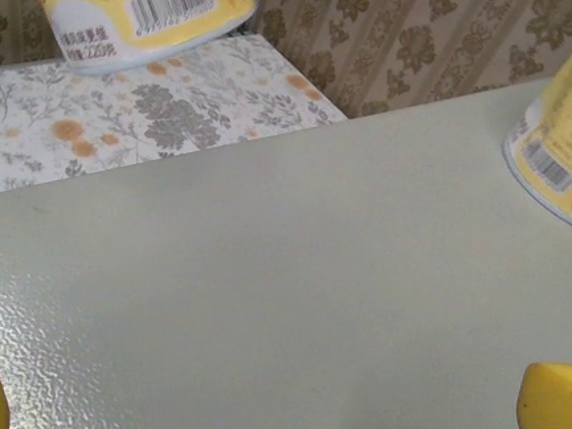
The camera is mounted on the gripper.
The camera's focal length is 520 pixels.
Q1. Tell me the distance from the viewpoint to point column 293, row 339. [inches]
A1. ~5.9 inches

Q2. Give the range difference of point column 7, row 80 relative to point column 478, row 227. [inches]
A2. ~18.5 inches

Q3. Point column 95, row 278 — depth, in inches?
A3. ~5.6 inches

